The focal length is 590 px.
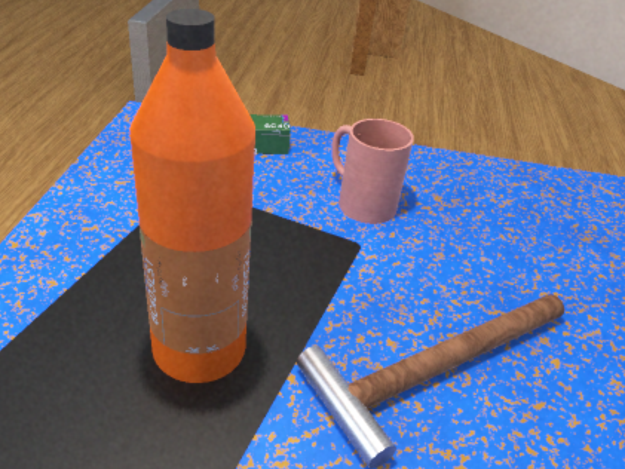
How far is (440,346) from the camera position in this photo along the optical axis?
0.553m

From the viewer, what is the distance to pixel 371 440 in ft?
1.539

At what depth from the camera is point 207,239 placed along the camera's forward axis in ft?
1.369

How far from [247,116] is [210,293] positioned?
14.1 cm

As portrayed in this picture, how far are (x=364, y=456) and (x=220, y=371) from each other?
0.142 m

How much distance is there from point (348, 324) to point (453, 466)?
16.3 centimetres

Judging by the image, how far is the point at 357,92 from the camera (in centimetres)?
251.6

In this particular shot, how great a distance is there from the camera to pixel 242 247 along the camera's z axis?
450mm

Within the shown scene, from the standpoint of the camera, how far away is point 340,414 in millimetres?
489

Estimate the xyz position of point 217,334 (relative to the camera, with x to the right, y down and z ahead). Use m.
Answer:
(-0.080, 0.083, 0.487)

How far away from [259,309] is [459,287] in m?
0.222

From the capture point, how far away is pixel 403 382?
1.710 feet

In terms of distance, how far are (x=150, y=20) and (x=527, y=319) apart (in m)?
1.860

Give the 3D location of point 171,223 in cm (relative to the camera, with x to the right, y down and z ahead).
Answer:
(-9.9, -0.8, 40.6)

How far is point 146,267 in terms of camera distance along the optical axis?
458 millimetres

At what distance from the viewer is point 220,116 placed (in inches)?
14.77

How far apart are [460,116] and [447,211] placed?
5.836 feet

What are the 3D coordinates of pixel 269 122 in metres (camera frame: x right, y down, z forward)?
(-0.061, -0.157, 0.817)
